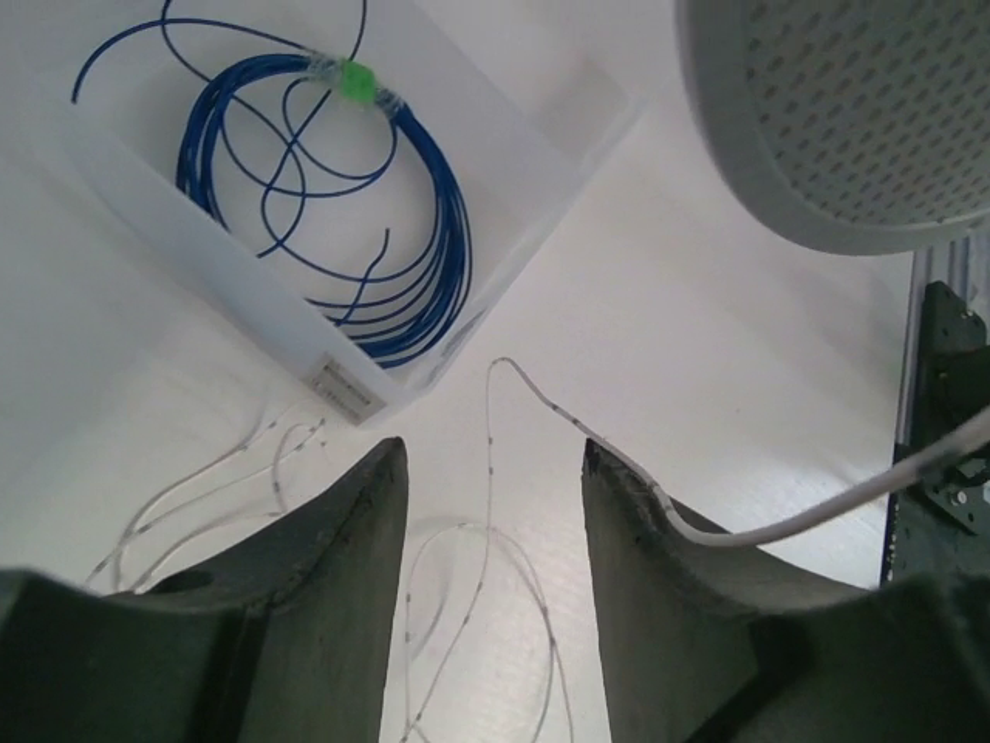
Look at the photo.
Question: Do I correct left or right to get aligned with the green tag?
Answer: Left

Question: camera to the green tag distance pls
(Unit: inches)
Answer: 12.0 in

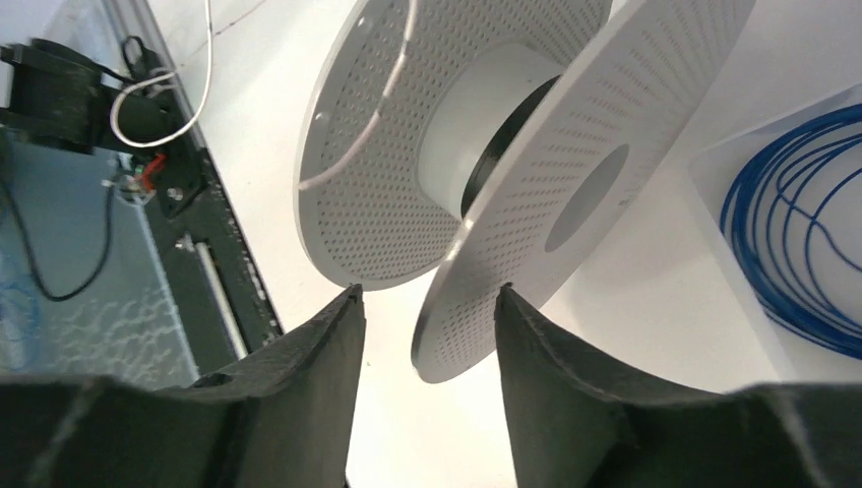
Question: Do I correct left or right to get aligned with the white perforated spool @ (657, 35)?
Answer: Right

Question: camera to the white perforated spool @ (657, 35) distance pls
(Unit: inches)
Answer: 4.0 in

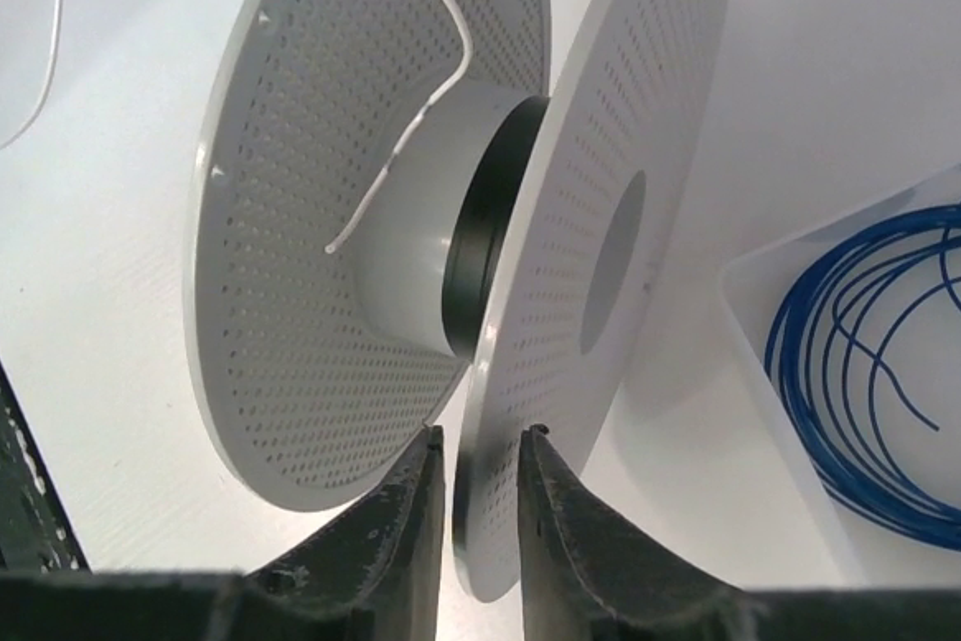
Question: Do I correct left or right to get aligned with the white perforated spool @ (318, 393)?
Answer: Left

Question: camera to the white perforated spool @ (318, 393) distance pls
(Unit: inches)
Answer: 7.1 in

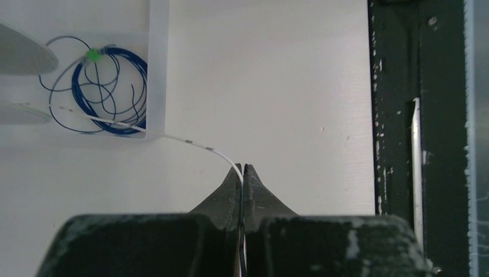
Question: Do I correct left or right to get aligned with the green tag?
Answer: Left

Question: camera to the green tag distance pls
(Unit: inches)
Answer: 15.0 in

